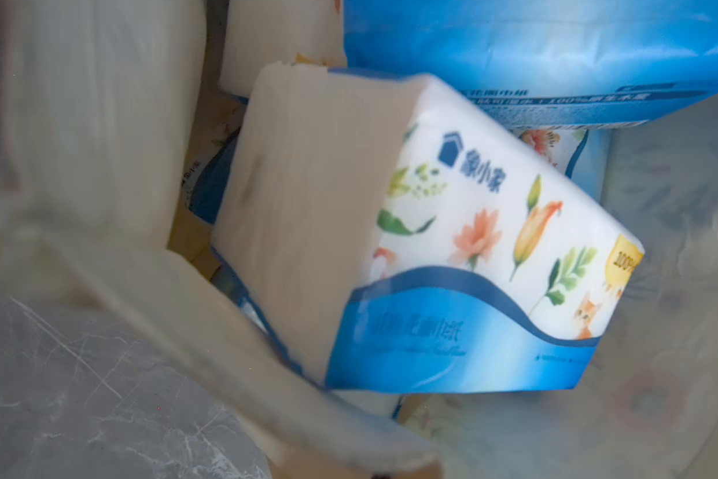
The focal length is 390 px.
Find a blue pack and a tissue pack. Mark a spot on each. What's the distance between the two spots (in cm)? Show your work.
Blue pack: at (575, 29), depth ~ 10.7 cm
Tissue pack: at (429, 263), depth ~ 9.2 cm
Difference in the image plane ~ 7.4 cm
Depth difference = 10.7 - 9.2 = 1.5 cm
Distance = sqrt(difference in the image plane**2 + depth difference**2) = sqrt(7.4**2 + 1.5**2) = 7.6 cm
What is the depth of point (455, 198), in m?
0.091
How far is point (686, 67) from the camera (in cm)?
11.3
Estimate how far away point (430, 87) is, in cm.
8.0
